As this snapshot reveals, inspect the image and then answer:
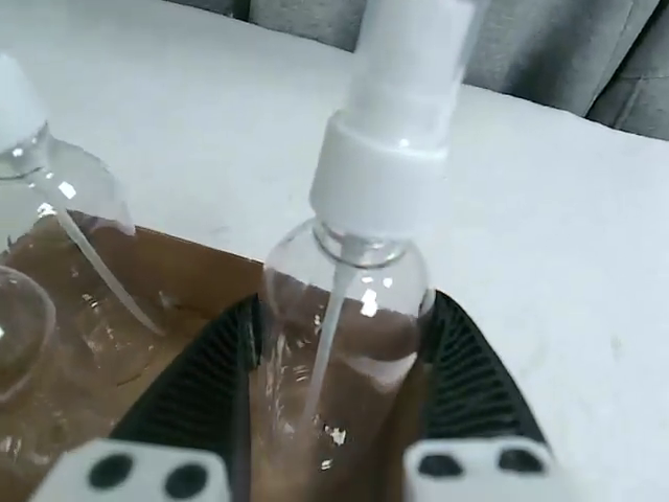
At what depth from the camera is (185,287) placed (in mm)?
199

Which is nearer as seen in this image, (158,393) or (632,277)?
(158,393)

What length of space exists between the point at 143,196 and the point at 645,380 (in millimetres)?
278

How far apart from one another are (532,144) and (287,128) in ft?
0.594

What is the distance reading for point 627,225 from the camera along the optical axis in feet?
1.020

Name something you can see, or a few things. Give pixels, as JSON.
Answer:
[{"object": "thin white dip tube", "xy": [323, 344]}, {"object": "clear plastic bottle", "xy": [351, 276]}]

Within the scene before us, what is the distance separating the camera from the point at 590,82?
14.45 inches

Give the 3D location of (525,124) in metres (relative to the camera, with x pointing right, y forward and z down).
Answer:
(0.140, 0.366, -0.098)

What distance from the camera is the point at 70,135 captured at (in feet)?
0.907

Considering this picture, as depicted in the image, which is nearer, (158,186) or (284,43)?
(158,186)

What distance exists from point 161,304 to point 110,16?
279 mm

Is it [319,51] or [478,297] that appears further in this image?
[319,51]

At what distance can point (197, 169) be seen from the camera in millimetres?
278

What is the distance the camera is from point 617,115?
39.7cm

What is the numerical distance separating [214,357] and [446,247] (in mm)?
189

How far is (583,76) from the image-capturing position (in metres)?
0.363

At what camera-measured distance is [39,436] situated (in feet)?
0.572

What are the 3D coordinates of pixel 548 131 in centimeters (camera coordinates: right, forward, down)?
(15.7, 36.6, -9.3)
